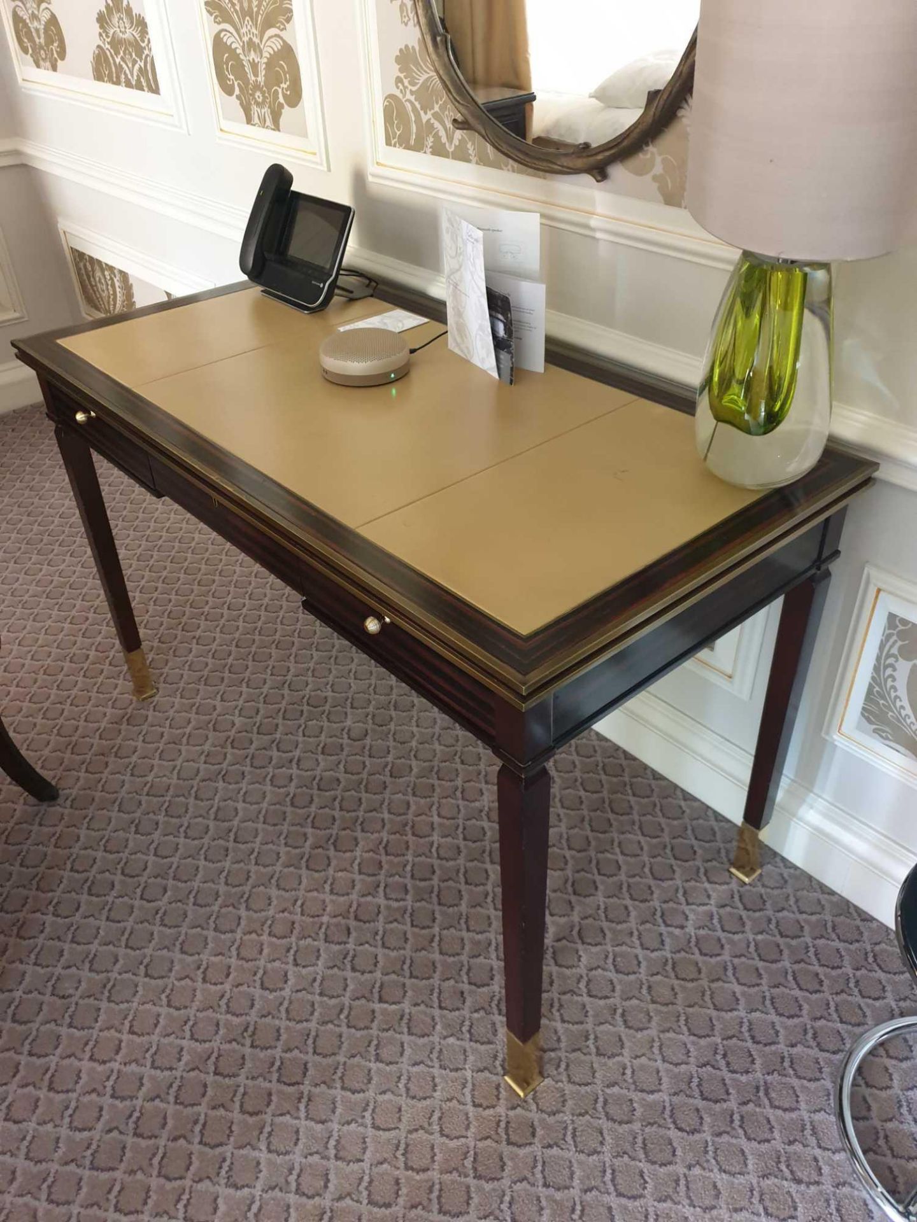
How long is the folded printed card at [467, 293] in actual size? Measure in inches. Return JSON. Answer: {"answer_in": 8}
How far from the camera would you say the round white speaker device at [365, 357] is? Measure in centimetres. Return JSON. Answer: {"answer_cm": 178}
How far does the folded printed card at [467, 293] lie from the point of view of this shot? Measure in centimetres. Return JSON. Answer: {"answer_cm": 176}
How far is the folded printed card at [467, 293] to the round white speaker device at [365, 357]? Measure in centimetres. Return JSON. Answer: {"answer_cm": 16}
